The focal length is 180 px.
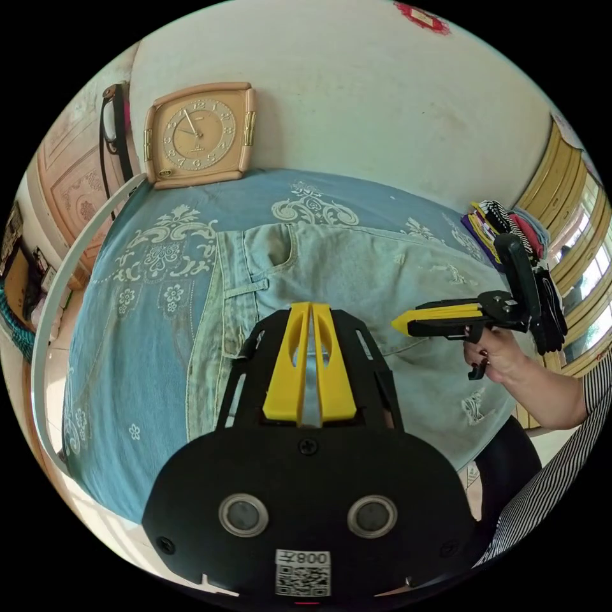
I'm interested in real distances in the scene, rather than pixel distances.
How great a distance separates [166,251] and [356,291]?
37.7 centimetres

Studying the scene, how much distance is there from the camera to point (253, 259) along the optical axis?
10.09 inches

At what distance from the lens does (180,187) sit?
0.398m

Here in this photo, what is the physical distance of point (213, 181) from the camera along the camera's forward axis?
0.423m

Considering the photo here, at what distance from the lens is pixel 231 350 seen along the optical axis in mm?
207

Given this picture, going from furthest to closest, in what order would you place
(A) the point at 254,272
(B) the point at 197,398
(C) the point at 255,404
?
(A) the point at 254,272
(B) the point at 197,398
(C) the point at 255,404

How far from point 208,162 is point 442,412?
0.839 meters

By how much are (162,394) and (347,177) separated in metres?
0.813

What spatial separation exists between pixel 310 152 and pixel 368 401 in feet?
2.435

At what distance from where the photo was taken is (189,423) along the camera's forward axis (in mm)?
161

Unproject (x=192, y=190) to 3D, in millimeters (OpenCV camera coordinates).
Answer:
(-345, -360, 397)

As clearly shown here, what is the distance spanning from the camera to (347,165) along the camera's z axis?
0.550 metres

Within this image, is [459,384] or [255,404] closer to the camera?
[255,404]

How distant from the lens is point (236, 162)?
0.416m

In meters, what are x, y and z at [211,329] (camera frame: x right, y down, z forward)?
(-0.128, 0.025, 0.218)

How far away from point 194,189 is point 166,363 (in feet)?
1.652

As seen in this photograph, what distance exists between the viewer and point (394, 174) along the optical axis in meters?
0.587

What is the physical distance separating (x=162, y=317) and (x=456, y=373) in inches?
19.72

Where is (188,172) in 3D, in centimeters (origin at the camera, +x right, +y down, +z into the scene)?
(-38.3, -44.4, 39.3)

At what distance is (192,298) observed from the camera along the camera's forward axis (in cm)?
24.7

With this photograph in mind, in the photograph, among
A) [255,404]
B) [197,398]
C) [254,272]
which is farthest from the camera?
[254,272]

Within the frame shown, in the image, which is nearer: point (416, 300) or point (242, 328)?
point (242, 328)

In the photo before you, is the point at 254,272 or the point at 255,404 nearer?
the point at 255,404
